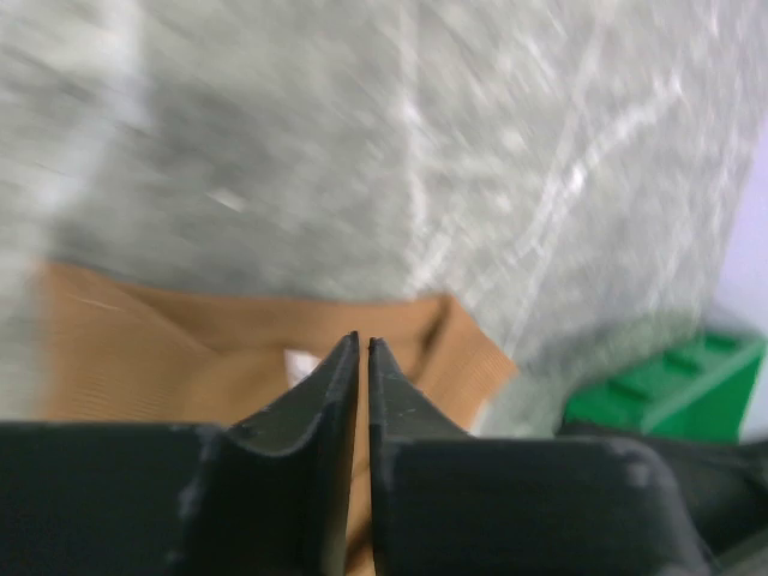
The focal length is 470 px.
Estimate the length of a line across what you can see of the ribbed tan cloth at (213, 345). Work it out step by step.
True size ≈ 19.3 cm
Edge pixels: (50, 341), (502, 353)
Size in the image = √((502 − 50)² + (353 − 341)²) = 452 px
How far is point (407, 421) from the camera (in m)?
0.082
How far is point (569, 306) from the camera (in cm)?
34.6
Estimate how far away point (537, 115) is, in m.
0.262
